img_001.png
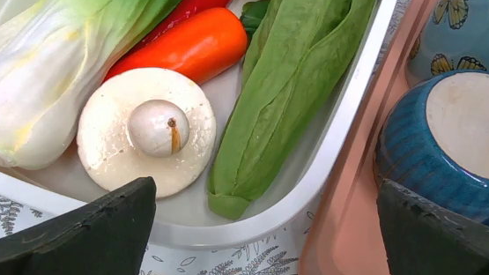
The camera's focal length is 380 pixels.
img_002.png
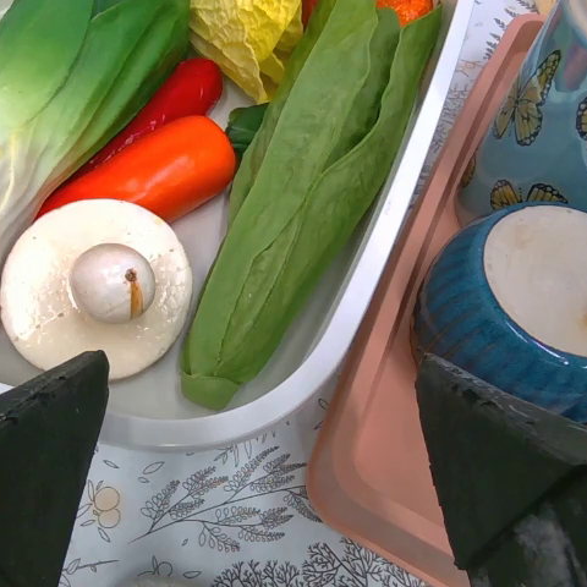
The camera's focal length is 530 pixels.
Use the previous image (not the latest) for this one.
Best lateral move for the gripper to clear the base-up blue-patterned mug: left.
